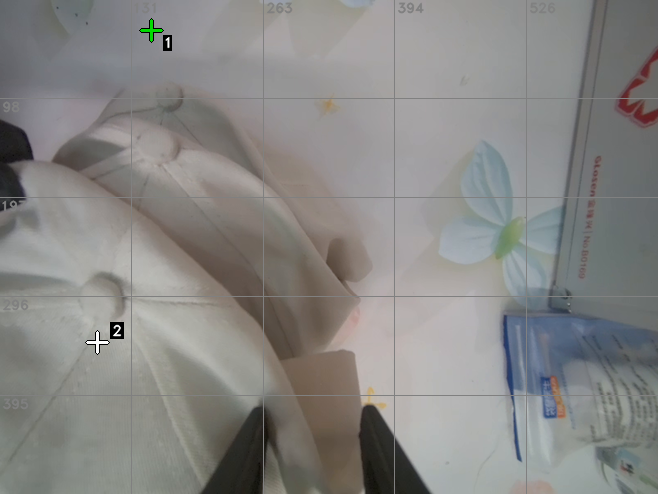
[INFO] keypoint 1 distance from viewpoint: 21.2 centimetres
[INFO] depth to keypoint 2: 8.9 centimetres
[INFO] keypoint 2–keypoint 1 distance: 23.1 centimetres
